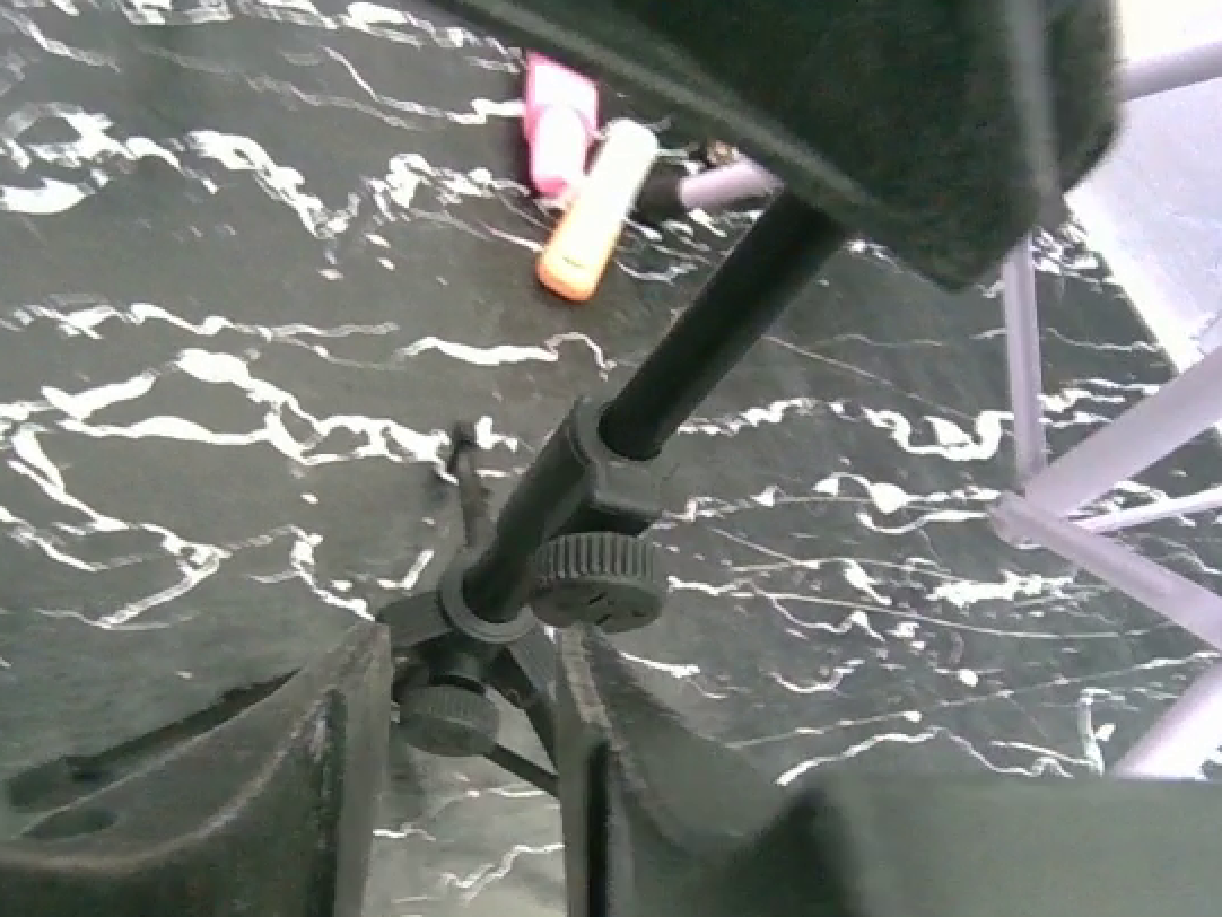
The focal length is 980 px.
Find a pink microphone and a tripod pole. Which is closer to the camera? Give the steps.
Pink microphone: at (568, 154), depth ≈ 41.6 cm
Tripod pole: at (793, 240), depth ≈ 11.1 cm
Compare the depths: 11.1 < 41.6
Answer: tripod pole
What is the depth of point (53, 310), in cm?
31.8
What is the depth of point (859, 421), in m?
0.425
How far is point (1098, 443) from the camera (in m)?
0.337
